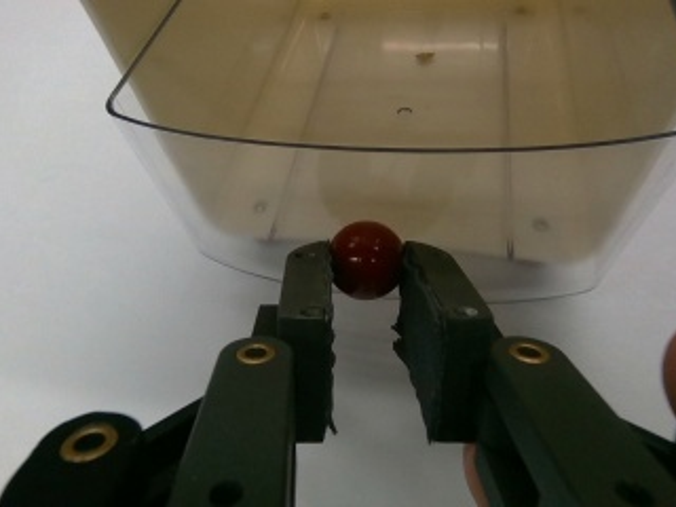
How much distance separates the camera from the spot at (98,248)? approximately 19.0 cm
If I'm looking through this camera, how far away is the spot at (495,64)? approximately 22.4 cm
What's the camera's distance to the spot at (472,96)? approximately 21.3 cm
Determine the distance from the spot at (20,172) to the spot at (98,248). approximately 7.8 cm
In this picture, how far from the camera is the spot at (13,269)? approximately 19.0 cm
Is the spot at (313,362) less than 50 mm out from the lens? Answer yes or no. no
